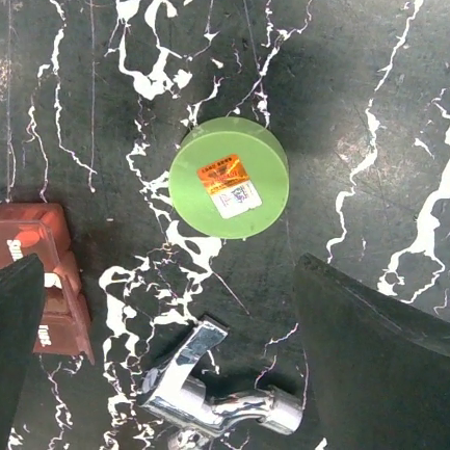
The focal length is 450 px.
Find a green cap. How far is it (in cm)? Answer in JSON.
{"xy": [229, 169], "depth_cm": 18.0}
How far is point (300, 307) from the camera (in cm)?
14.0
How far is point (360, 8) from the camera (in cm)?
16.0
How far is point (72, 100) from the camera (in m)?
0.198
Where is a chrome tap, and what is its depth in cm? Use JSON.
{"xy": [204, 418], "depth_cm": 25.1}
